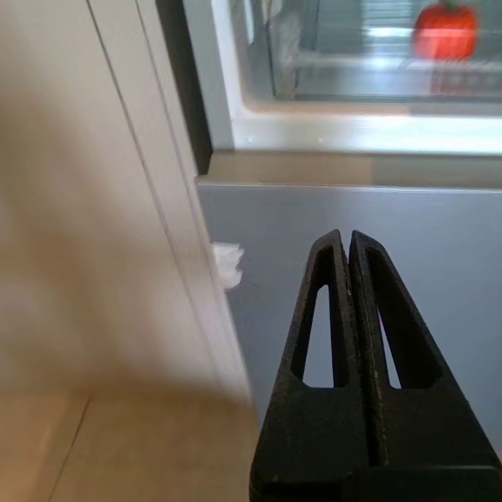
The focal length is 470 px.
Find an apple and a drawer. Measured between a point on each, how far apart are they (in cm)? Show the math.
Apple: pixel (445, 32), depth ≈ 54.3 cm
Drawer: pixel (471, 71), depth ≈ 54.7 cm
Offset in the image plane ≈ 5.4 cm
Depth offset = 54.7 - 54.3 = 0.4 cm
Straight-line distance = √(offset in the image plane² + depth offset²) = √(5.4² + 0.4²) = 5.4 cm
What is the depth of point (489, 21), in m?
0.55
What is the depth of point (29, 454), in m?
1.11
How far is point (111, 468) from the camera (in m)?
1.09
